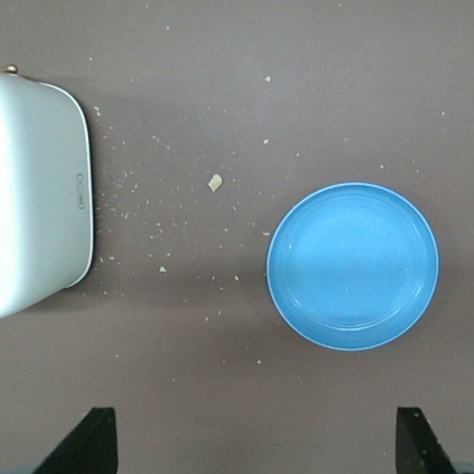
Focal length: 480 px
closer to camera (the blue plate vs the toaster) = the toaster
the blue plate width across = 7.8in
